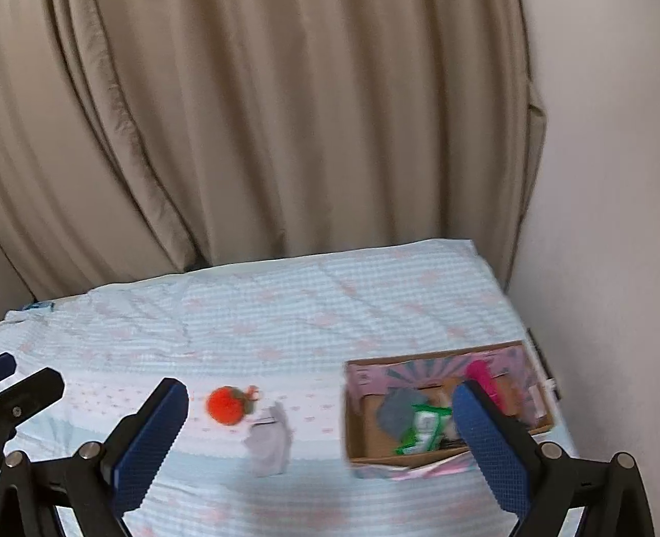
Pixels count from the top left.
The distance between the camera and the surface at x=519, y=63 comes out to 52 centimeters.
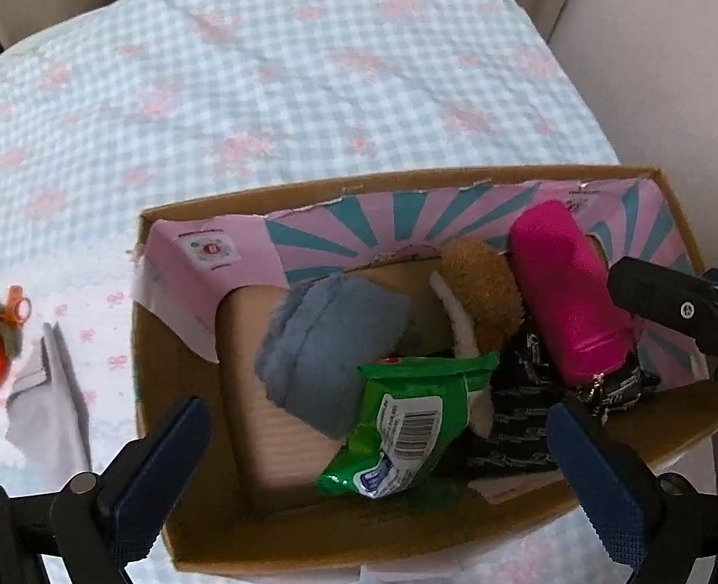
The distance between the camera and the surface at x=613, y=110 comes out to 46 centimeters.
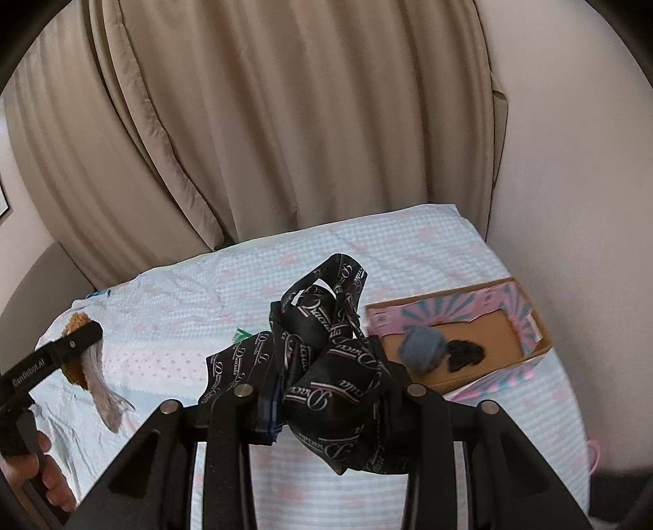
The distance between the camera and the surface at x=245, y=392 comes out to 7 centimeters.
